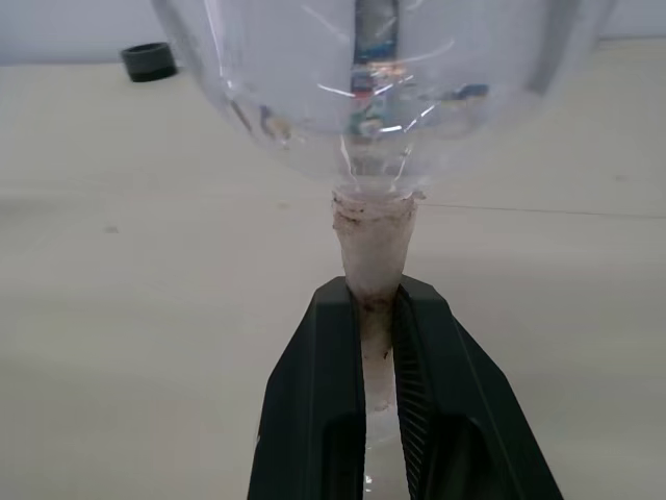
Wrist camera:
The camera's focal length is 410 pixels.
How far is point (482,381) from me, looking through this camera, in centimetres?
6.4 centimetres

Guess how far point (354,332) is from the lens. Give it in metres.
0.072 metres

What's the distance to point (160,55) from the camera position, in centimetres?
50.0 centimetres

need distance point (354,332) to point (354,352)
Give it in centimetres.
0.5 centimetres

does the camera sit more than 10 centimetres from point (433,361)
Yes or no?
No

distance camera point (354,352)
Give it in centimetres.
6.8 centimetres

